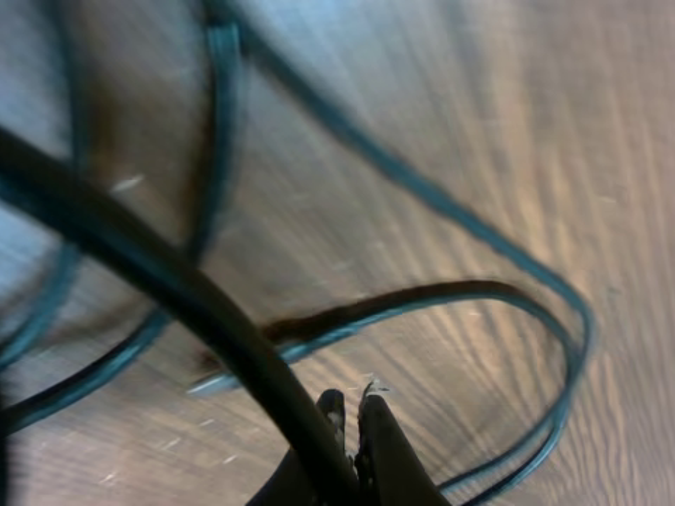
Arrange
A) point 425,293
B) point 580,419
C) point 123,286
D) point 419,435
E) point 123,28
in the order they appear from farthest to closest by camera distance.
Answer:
point 580,419 > point 419,435 > point 425,293 > point 123,286 > point 123,28

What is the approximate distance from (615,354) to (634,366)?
2.9cm

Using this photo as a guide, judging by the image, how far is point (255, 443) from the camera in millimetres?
146

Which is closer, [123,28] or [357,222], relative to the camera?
[123,28]

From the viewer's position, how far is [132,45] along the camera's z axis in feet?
0.246

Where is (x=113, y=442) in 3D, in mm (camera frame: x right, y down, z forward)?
(-59, 50, 123)

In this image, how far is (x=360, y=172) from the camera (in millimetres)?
104

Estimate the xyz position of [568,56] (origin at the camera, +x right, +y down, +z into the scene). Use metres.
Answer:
(0.056, -0.047, 0.107)

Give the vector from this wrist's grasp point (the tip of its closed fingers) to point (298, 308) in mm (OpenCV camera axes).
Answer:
(-13, -19, 25)

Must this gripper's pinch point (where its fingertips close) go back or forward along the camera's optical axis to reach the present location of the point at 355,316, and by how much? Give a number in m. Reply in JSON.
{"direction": "forward", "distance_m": 0.035}

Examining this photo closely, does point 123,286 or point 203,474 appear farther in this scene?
point 203,474

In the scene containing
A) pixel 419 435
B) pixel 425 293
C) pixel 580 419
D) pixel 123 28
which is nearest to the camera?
pixel 123 28

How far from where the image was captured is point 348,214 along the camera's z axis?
10.9 centimetres

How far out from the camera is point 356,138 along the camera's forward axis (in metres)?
0.099

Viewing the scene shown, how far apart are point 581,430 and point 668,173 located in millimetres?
168

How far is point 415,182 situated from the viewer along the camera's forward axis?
0.365ft

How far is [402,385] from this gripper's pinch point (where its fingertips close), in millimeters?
68

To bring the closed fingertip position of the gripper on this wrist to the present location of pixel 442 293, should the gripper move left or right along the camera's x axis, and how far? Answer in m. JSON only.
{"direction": "right", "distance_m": 0.029}

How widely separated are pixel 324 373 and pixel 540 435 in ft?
0.509

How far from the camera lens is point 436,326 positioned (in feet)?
0.482

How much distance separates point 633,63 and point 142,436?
165 millimetres

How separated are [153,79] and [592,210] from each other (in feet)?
0.435

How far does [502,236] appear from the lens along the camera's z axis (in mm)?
135

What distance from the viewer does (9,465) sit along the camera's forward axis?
0.114 meters

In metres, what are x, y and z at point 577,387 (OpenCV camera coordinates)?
(0.117, 0.066, 0.217)

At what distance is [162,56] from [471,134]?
2.75 inches

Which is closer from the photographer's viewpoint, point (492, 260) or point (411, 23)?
point (411, 23)
